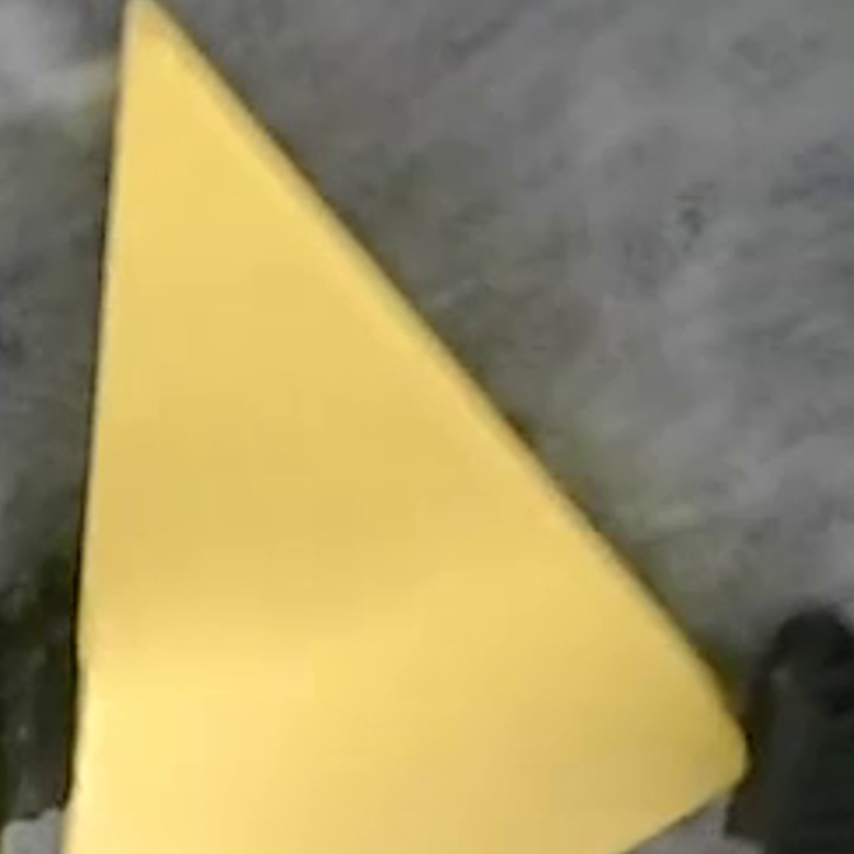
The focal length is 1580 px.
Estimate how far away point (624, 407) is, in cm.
10.4
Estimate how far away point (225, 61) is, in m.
0.10
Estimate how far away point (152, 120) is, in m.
0.09
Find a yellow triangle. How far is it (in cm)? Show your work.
Pixel: (386, 705)
Endpoints: (81, 595), (685, 640)
Size in the image = sqrt((685 - 81)^2 + (640 - 595)^2) = 606 px
True size ≈ 4.1 cm
Depth = focal length * true size / size in the image = 1580 * 4.1 / 606 = 10.7 cm
